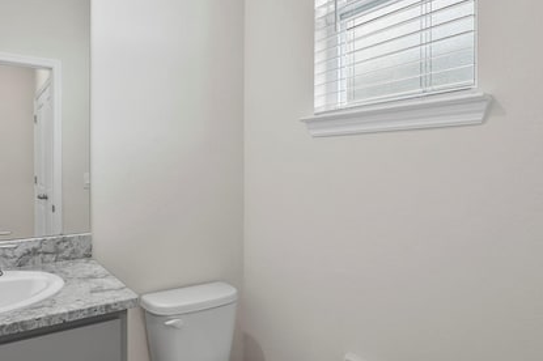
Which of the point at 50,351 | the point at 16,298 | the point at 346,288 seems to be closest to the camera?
the point at 50,351

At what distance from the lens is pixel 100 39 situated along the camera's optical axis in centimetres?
154

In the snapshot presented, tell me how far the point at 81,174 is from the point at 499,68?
144 cm

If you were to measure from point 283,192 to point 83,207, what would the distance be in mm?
848

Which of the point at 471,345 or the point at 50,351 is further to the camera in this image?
the point at 471,345

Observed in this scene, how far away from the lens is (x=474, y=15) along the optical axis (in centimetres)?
117

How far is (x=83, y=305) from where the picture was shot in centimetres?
104

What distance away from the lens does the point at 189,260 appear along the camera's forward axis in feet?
6.02

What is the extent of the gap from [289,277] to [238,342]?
1.76 feet

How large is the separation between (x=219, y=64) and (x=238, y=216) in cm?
76

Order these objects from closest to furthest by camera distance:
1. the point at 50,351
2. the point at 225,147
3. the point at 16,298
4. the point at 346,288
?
the point at 50,351
the point at 16,298
the point at 346,288
the point at 225,147

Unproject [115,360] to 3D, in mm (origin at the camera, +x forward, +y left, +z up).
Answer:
(1113, 447, -512)

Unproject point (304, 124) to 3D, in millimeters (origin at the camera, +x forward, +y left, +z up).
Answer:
(1683, -129, 234)

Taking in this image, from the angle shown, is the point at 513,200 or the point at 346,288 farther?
the point at 346,288

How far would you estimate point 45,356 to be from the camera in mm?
987

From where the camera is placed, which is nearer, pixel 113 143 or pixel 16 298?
pixel 16 298

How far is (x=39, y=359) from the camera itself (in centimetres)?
98

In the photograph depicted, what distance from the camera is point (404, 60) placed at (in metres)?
1.40

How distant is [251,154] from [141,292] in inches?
32.1

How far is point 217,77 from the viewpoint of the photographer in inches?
74.8

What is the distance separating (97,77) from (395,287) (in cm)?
136

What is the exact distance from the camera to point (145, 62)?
5.45 ft

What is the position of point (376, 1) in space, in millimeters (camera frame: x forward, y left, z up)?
(1467, -369, 645)
